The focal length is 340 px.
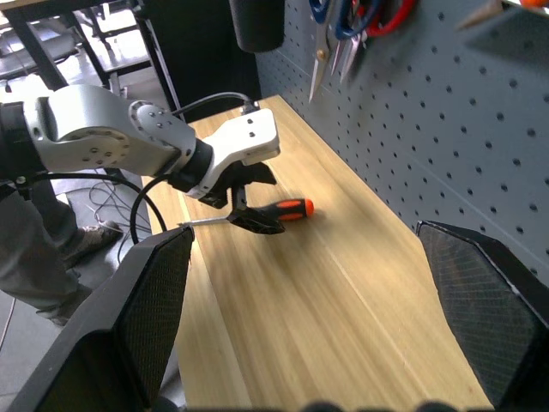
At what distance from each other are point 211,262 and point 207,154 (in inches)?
5.32

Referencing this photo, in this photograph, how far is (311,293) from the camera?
356 millimetres

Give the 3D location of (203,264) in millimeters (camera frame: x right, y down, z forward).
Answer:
(-78, 69, 401)

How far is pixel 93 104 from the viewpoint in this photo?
265mm

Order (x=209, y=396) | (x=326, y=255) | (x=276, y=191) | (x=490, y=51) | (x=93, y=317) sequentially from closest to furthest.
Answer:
(x=93, y=317) → (x=490, y=51) → (x=209, y=396) → (x=326, y=255) → (x=276, y=191)

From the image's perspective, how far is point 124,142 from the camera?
0.921ft

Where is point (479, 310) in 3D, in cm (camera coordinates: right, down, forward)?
(4.7, 2.3, 7.5)

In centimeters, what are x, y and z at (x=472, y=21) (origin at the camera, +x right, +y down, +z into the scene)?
(13.4, -12.1, 22.0)

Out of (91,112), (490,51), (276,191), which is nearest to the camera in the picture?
(490,51)

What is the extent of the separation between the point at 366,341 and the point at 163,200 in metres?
0.330

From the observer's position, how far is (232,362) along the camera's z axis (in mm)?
318

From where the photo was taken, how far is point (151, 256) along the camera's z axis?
3.08 inches

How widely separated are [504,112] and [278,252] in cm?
25.6

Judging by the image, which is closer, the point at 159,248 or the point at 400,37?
the point at 159,248

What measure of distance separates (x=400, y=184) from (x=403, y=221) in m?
0.048

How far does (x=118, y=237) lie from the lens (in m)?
1.319

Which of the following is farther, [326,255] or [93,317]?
[326,255]

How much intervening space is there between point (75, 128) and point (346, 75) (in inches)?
11.53

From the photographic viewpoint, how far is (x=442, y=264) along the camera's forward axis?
0.304ft

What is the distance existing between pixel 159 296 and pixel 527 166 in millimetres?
257

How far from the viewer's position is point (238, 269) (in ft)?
1.281

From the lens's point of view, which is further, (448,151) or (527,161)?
(448,151)

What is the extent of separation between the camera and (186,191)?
1.138 feet
